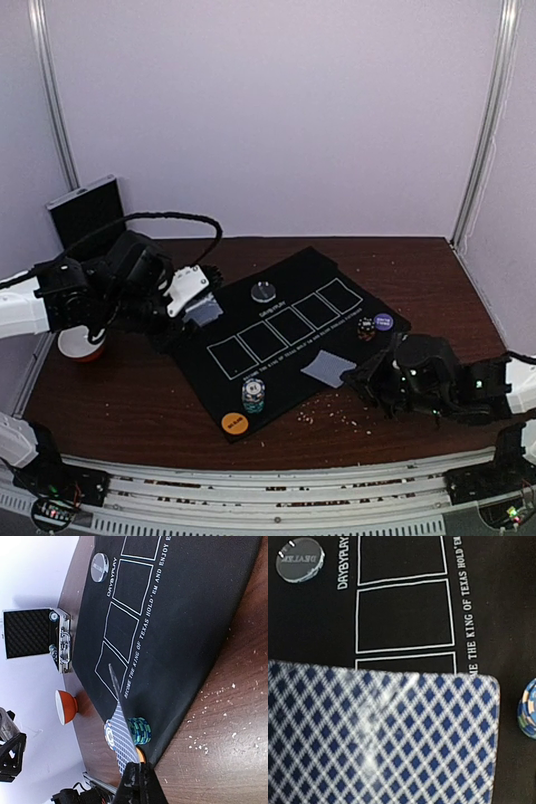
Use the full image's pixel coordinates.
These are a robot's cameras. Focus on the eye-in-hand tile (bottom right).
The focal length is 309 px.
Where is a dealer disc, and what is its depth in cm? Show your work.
Location: (299, 560)
Endpoints: (279, 576), (318, 545)
Span in pixels = sqrt((318 - 279)^2 + (576 - 545)^2) = 50 px
Physical span ≈ 5.9 cm
Depth = focal length * physical span / span in pixels = 309 * 5.9 / 50 = 36.5 cm
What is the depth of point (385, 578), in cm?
31.6
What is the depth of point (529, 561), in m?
0.272
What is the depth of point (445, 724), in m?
0.058
